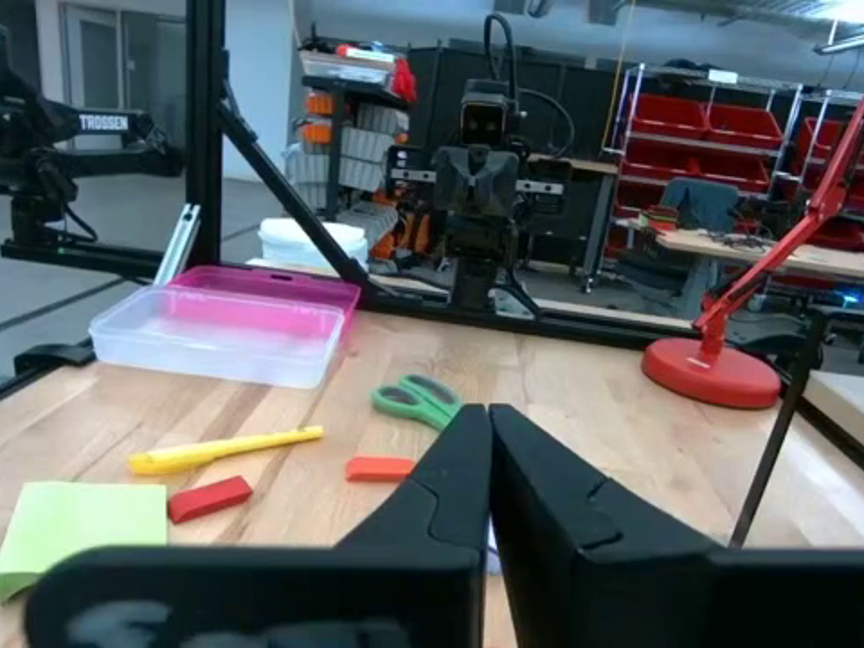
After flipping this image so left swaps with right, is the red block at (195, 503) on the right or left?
Right

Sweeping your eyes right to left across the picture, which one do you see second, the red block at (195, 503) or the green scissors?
The red block

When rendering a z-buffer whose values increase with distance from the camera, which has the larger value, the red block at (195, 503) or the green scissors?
The green scissors

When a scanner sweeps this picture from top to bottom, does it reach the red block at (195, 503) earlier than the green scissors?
No

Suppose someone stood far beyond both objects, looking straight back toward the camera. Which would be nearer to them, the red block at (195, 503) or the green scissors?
The green scissors

